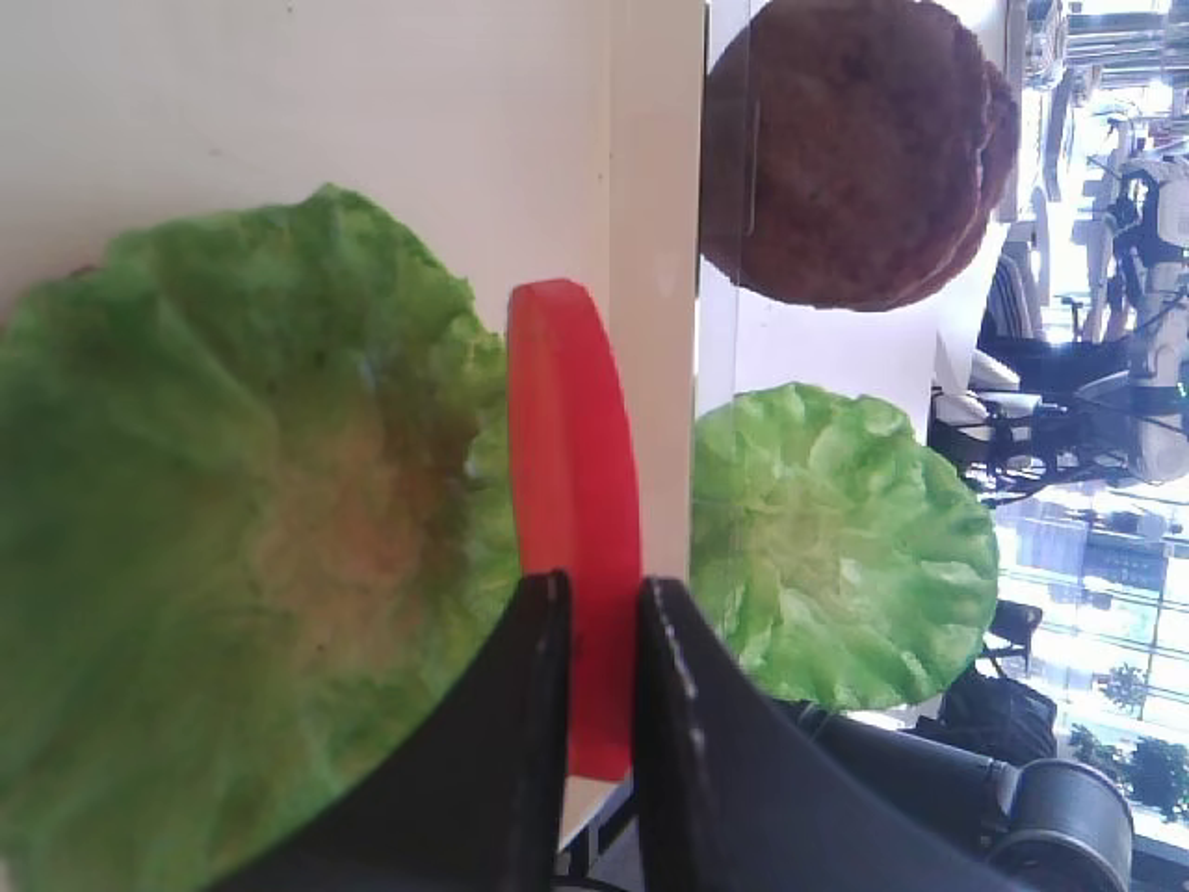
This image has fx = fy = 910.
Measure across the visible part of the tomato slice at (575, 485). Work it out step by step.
Physical size ≈ 6.7 cm
Edges: (561, 280), (595, 777)
Apparent size = √((595 − 561)² + (777 − 280)²) = 498 px
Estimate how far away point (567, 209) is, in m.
0.24
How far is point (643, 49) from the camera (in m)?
0.25
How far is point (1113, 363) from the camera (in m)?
1.29
